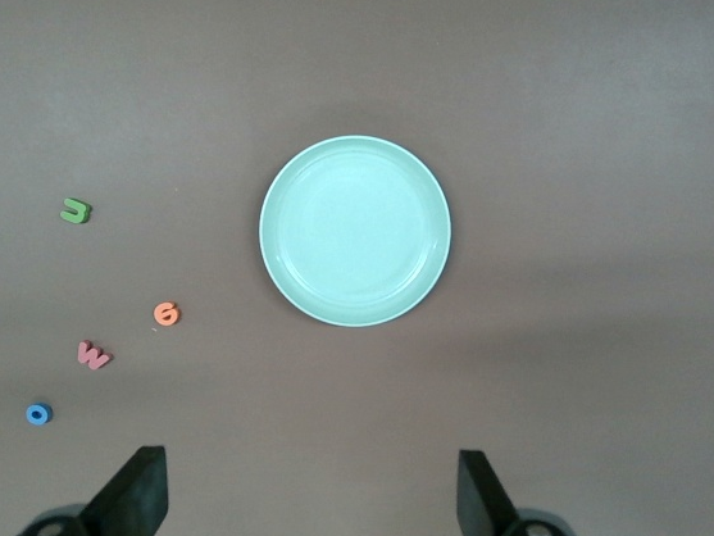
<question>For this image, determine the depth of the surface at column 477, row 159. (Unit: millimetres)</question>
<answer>529 millimetres.</answer>
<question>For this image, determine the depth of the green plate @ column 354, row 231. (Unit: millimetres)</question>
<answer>536 millimetres.</answer>
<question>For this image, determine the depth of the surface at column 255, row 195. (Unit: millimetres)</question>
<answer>532 millimetres.</answer>
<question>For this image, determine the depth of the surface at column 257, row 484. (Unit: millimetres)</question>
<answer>592 millimetres.</answer>
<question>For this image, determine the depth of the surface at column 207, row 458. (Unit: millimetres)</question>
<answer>585 millimetres.</answer>
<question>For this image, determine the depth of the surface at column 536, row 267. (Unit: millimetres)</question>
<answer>551 millimetres.</answer>
